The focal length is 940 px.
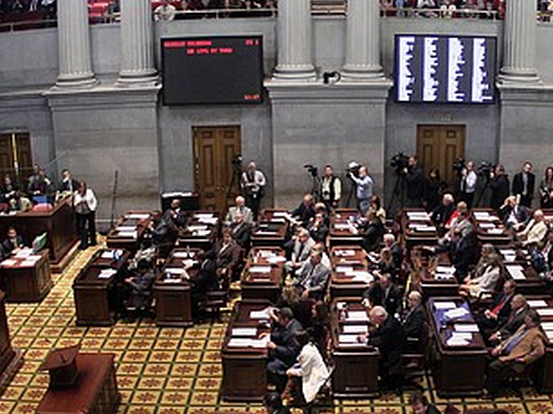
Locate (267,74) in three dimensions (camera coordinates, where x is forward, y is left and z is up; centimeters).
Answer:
(1853, 15, 258)

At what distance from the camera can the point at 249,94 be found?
18.2 metres

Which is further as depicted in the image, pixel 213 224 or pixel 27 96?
pixel 27 96

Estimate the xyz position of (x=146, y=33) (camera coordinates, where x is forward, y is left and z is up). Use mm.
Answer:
(18153, 2414, 3267)

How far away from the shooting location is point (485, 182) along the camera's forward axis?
1803 cm

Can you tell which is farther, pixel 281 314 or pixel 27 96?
pixel 27 96

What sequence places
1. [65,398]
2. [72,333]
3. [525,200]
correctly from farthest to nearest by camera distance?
[525,200]
[72,333]
[65,398]

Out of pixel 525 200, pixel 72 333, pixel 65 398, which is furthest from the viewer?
pixel 525 200

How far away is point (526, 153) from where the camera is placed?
18208mm

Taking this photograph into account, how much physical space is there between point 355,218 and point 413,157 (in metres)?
3.30

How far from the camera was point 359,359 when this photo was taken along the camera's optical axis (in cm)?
1127

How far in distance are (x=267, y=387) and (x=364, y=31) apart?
8582mm

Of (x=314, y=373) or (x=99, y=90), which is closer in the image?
(x=314, y=373)

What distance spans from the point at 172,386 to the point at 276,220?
460 cm

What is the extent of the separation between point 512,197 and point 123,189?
7.61 meters

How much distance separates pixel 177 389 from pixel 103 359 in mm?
1221

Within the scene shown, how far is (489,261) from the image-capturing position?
1362 cm

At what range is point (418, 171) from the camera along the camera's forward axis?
18.0m

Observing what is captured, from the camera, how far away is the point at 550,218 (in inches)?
610

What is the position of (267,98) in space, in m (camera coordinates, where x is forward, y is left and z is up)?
(18.26, 0.15, 2.09)

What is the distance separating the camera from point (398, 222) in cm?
1667

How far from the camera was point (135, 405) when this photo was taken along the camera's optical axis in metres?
11.6

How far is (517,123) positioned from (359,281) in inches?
264
